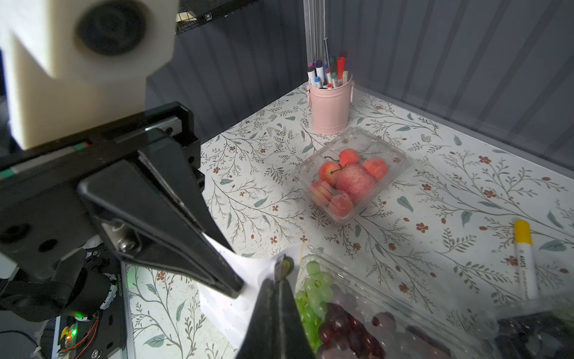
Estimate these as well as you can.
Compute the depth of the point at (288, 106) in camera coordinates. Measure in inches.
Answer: It's roughly 24.5 inches from the lens.
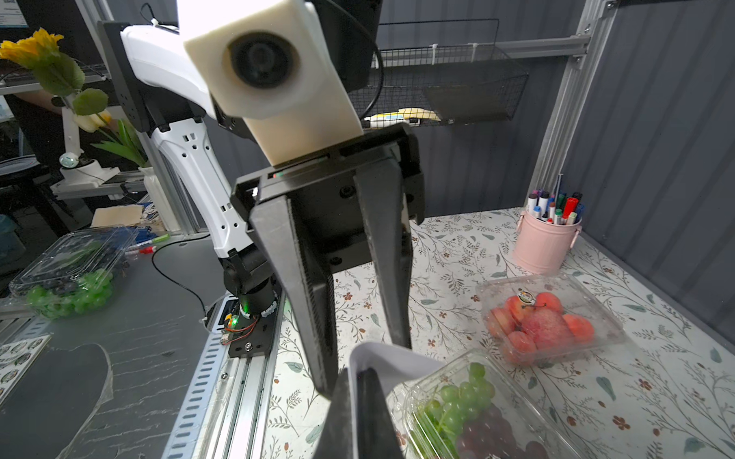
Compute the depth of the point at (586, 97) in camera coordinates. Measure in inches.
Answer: It's roughly 26.8 inches from the lens.
